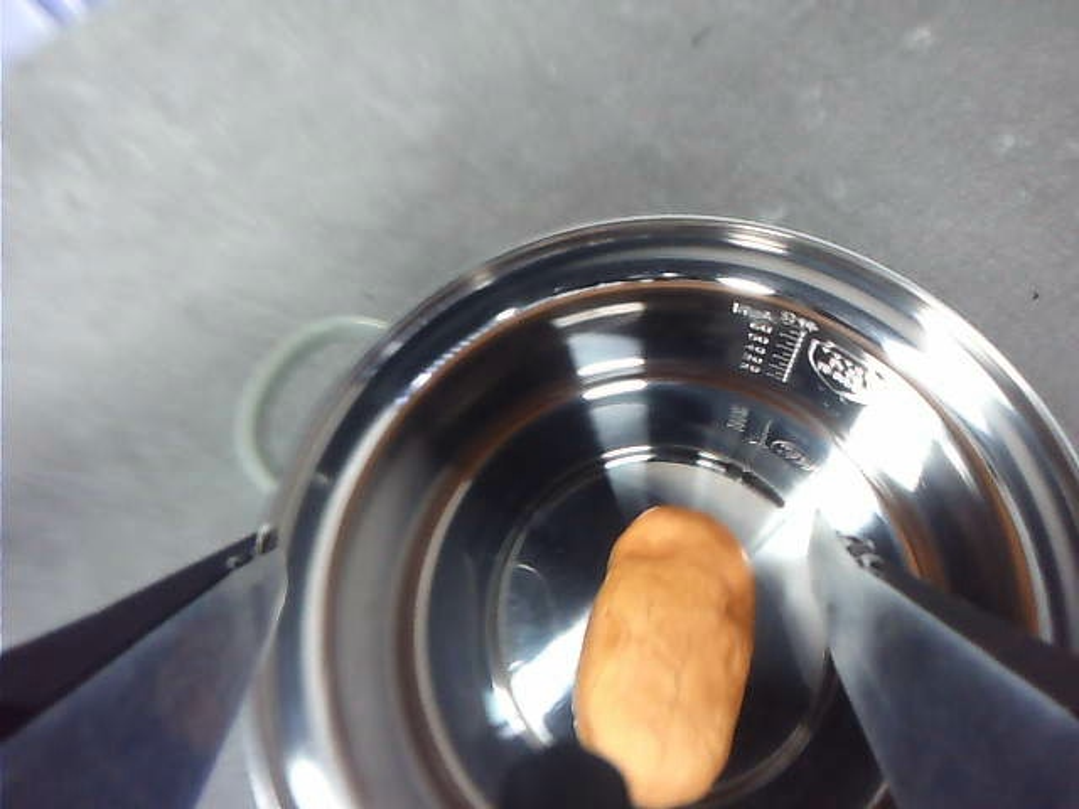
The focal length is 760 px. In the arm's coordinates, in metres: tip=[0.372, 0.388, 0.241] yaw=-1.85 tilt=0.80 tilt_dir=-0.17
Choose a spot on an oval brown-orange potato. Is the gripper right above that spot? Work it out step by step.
Oval brown-orange potato: at (668, 639)
Where the gripper would land: (591, 638)
Offset right in the image ≈ 0.024 m
Offset up in the image ≈ -0.001 m
Image right, in the arm's axes = (cos(yaw), sin(yaw)) = (cos(-1.85), sin(-1.85)) = (-0.276, -0.961)
Image up, in the arm's axes = (-sin(yaw), cos(yaw)) = (0.961, -0.276)
Move = offset right × image right + offset up × image up = 0.024 × (-0.276, -0.961) + (-0.001) × (0.961, -0.276) = (-0.008, -0.023) m
Goal = tip + move = (0.372, 0.388) + (-0.008, -0.023) = (0.364, 0.365) m
Distance to move = √((-0.008)² + (-0.023)²) = 0.024 m
Lined up (within 0.02 m)? 0.024 ≥ 0.02, so no
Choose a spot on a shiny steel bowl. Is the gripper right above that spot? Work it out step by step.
Shiny steel bowl: at (744, 371)
Where the gripper would land: (591, 638)
Offset right in the image ≈ 0.058 m
Offset up in the image ≈ 0.096 m
Image right, in the arm's axes = (cos(yaw), sin(yaw)) = (cos(-1.85), sin(-1.85)) = (-0.276, -0.961)
Image up, in the arm's axes = (-sin(yaw), cos(yaw)) = (0.961, -0.276)
Move = offset right × image right + offset up × image up = 0.058 × (-0.276, -0.961) + 0.096 × (0.961, -0.276) = (0.076, -0.082) m
Goal = tip + move = (0.372, 0.388) + (0.076, -0.082) = (0.448, 0.306) m
Distance to move = √(0.076² + (-0.082)²) = 0.112 m
Lined up (within 0.02 m)? 0.112 ≥ 0.02, so no
